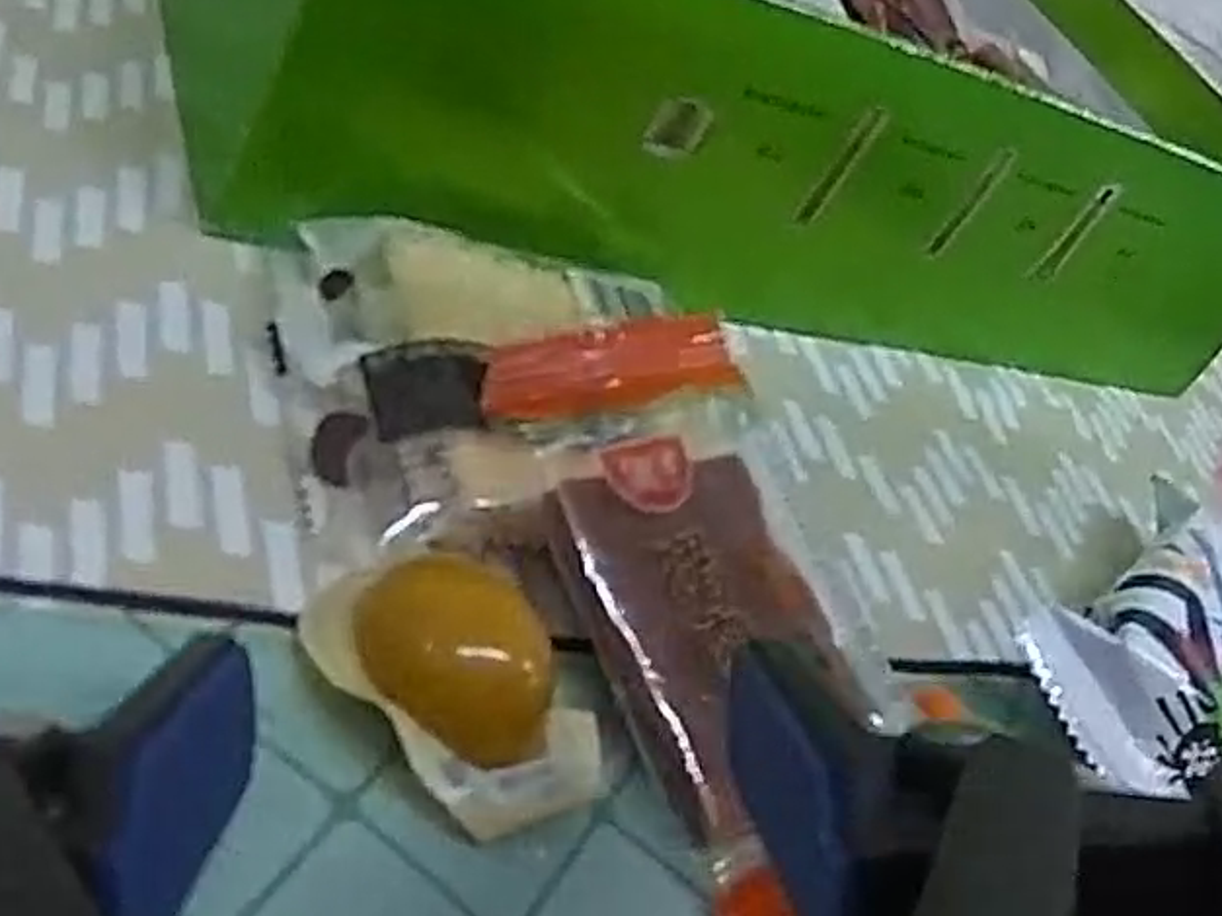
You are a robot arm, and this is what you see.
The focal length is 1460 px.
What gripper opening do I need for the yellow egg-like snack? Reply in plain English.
0.026 m or so.

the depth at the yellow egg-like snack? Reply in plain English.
Looks like 0.171 m.

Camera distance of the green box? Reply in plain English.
Somewhere near 0.218 m.

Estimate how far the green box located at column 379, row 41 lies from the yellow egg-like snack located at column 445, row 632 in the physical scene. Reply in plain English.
approx 0.093 m

